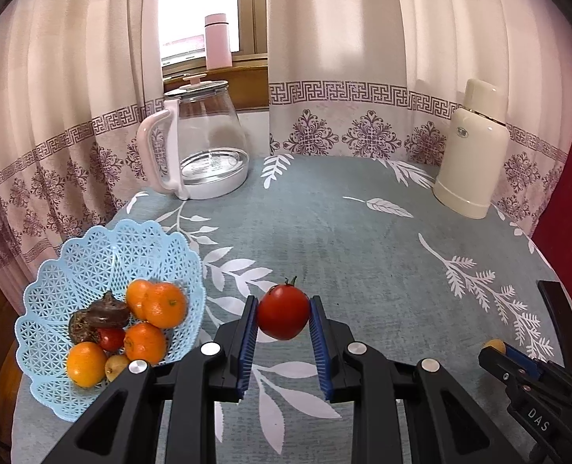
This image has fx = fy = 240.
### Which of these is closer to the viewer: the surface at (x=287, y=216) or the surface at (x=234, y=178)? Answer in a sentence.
Between the surface at (x=234, y=178) and the surface at (x=287, y=216), the nearer to the camera turns out to be the surface at (x=287, y=216).

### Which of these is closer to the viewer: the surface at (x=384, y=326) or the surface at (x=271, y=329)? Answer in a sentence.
Between the surface at (x=271, y=329) and the surface at (x=384, y=326), the nearer to the camera turns out to be the surface at (x=271, y=329).

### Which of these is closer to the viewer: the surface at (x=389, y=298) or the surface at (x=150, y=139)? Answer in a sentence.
Between the surface at (x=150, y=139) and the surface at (x=389, y=298), the nearer to the camera turns out to be the surface at (x=389, y=298).

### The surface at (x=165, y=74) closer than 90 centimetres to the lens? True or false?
True.

